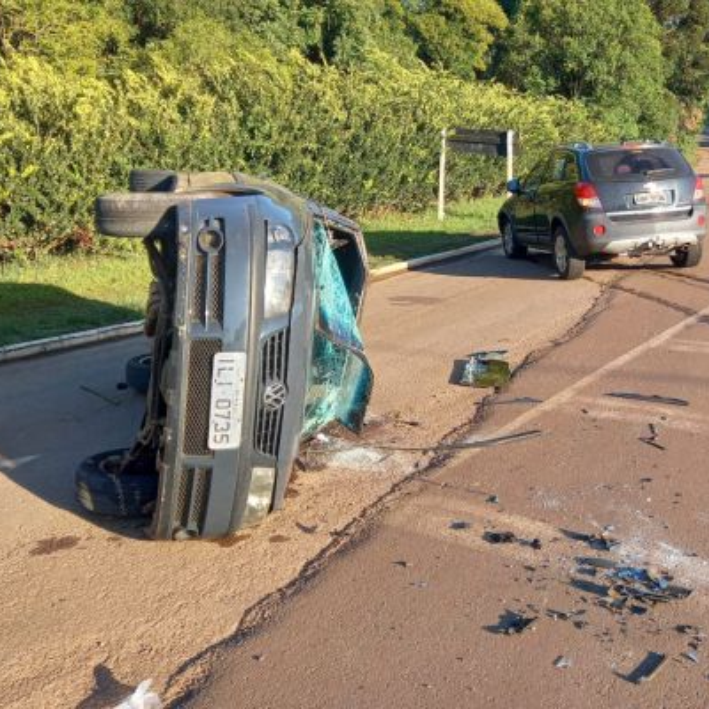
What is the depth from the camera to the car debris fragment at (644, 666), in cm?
375.2
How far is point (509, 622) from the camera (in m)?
4.090
